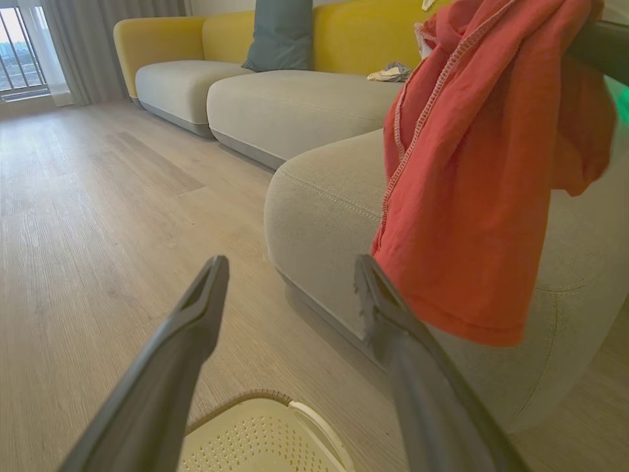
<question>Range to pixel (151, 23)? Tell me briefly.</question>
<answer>Roughly 229 centimetres.</answer>
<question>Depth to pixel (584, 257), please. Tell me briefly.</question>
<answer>Depth: 37 centimetres.</answer>
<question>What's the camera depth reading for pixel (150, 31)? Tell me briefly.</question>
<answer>The camera is 230 centimetres from pixel (150, 31).</answer>
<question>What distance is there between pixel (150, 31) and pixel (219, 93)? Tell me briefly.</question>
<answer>It comes to 140 centimetres.</answer>
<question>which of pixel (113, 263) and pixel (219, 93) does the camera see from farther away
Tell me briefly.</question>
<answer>Pixel (219, 93) is further.</answer>
